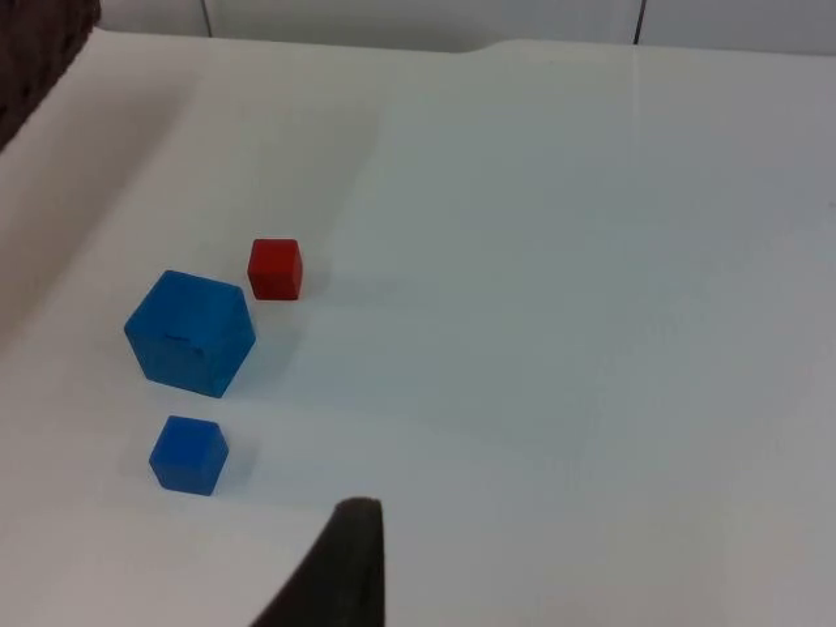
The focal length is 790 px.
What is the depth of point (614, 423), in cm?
47.4
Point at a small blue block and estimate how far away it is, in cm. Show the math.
Location: (190, 451)
Edges: (181, 490), (195, 420)
Size in pixels = sqrt((195 - 181)^2 + (490 - 420)^2) = 71 px
Actual size: about 3.9 cm
Distance from the camera = focal length * actual size / size in pixels = 790 * 3.9 / 71 = 43.4 cm
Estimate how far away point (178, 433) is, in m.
0.44
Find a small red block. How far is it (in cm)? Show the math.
Location: (274, 271)
Edges: (275, 239), (275, 299)
Size in pixels = 299 - 239 = 60 px
Actual size: about 4.0 cm
Distance from the camera = focal length * actual size / size in pixels = 790 * 4.0 / 60 = 52.7 cm
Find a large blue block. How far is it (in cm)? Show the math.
Location: (190, 333)
Edges: (131, 317), (250, 348)
Size in pixels = sqrt((250 - 131)^2 + (348 - 317)^2) = 123 px
Actual size: about 7.5 cm
Distance from the camera = focal length * actual size / size in pixels = 790 * 7.5 / 123 = 48.2 cm
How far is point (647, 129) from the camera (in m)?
0.67
